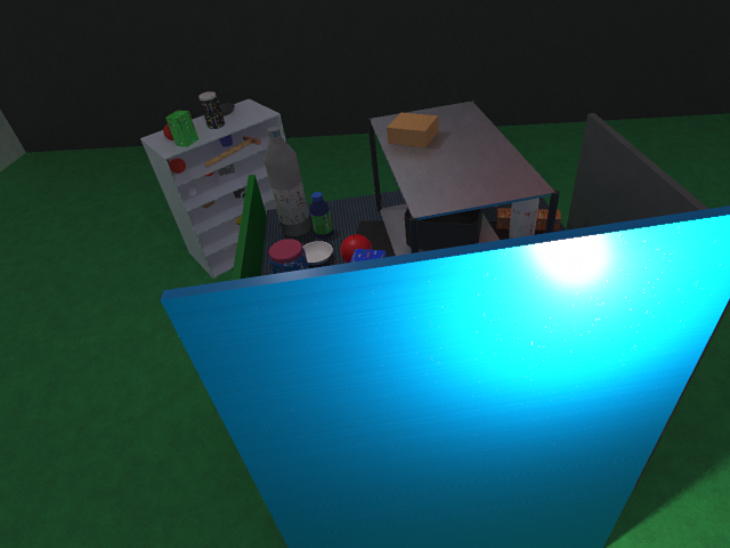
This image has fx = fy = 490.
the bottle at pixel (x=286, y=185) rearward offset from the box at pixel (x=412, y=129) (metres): 0.2
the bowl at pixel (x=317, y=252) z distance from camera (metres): 1.4
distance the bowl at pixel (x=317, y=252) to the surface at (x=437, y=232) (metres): 0.3
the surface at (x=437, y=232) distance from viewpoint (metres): 1.3
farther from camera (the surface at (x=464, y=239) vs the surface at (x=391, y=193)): surface at (x=391, y=193)
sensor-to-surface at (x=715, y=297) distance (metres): 0.8
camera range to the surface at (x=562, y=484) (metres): 1.1
